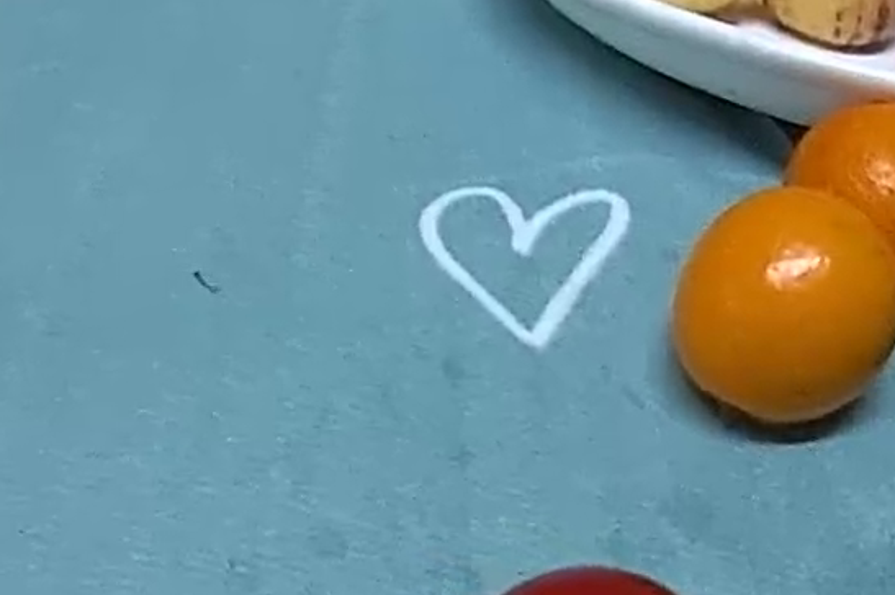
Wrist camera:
Is the small orange fruit seen at (x=794, y=295) less wide than 1 inch? Reply YES or NO. Answer: NO
Identify the direction, left or right, in which the teal cloth seen at (x=30, y=450) must move to be horizontally centred in the picture. Answer: right
Is the teal cloth seen at (x=30, y=450) sitting left or right of the small orange fruit seen at (x=794, y=295) in the photo? Answer: left
Looking at the picture, is the teal cloth seen at (x=30, y=450) down or up from the small orange fruit seen at (x=794, y=295)? Just say which. Answer: down
